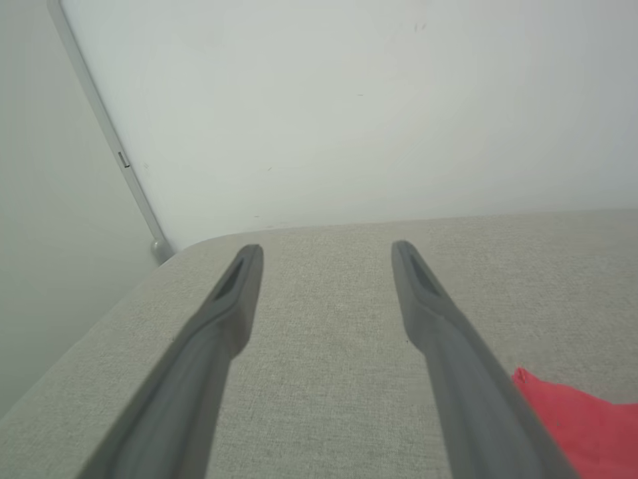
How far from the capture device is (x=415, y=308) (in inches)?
3.14

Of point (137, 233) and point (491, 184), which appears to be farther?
point (137, 233)

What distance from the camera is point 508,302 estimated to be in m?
0.272

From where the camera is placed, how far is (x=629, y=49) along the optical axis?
428mm

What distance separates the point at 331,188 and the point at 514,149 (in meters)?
0.353

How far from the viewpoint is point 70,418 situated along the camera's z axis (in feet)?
0.904

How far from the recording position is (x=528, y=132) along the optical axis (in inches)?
20.62

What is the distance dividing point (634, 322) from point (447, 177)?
0.418 m

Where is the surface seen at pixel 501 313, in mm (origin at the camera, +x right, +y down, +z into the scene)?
(155, 63, 264)

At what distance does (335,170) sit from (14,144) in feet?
1.886

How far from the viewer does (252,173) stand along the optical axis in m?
0.719

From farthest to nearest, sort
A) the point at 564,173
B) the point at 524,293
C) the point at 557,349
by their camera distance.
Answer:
the point at 564,173, the point at 524,293, the point at 557,349

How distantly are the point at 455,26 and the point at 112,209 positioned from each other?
78.2cm

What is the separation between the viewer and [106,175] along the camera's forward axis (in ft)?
2.437

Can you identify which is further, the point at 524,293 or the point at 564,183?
the point at 564,183

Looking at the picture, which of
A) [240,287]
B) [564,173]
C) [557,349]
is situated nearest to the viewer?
[240,287]

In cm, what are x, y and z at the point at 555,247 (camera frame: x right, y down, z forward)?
(25.5, 0.9, 32.7)

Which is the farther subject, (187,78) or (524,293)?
(187,78)

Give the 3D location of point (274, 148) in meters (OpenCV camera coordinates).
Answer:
(-0.089, -0.189, 0.674)

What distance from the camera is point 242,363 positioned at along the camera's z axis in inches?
10.99

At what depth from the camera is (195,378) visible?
0.069m

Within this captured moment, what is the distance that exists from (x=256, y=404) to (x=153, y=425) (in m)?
0.204

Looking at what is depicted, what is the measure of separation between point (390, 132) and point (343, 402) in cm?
49.3
